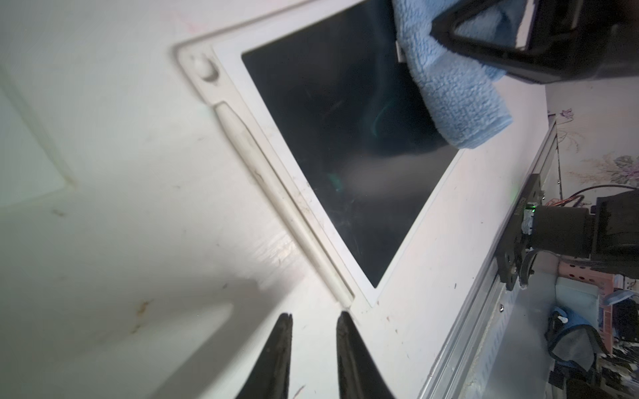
The horizontal and vertical correction to target the blue cloth at column 464, row 103 is 0.096 m to the right and 0.073 m up.
Moving straight along its axis, the tool tip reaches the level of the blue cloth at column 464, row 103 after 0.091 m.
